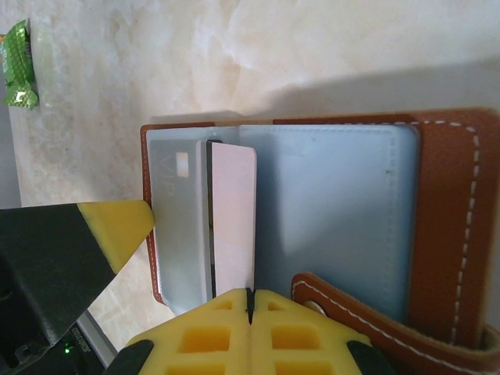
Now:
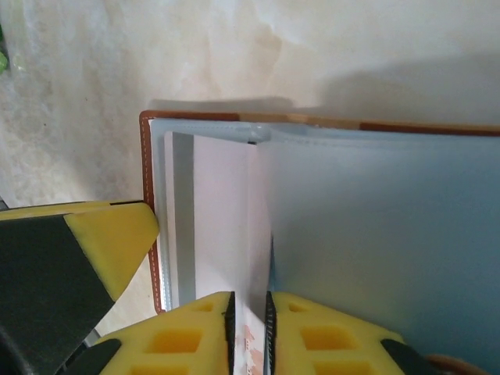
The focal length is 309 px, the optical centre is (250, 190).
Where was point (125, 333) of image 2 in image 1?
on the gripper
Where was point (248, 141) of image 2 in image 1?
[218, 140]
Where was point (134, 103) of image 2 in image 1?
[139, 123]
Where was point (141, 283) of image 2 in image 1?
[146, 281]
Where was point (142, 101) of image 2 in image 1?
[144, 121]
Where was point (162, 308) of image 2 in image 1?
[161, 297]
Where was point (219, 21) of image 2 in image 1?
[198, 55]
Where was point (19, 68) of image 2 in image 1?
[47, 105]
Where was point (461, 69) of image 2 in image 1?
[349, 76]
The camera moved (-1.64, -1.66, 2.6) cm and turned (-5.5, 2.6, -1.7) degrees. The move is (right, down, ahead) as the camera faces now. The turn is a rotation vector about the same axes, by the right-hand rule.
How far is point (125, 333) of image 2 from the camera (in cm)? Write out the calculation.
Same point in image 1: it moves with the camera, so can't triangulate
Depth ≈ 6.6 cm
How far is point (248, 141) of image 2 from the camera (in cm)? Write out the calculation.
Same point in image 1: (218, 140)
Lens distortion: small
Without the rotation = (218, 140) rotated by (5.5, -2.6, 1.7) degrees = (205, 107)
Shift in x = 205 - 248 = -43 px
Pixels from centre = 205 - 250 = -45 px
Depth = (focal length · move right - pixels from centre · move ahead) / shift = (309 · (-1.64) - (-45) · 2.6) / (-43) = (-506.76 - (-117)) / (-43) = -389.76 / (-43) = 9.1 cm
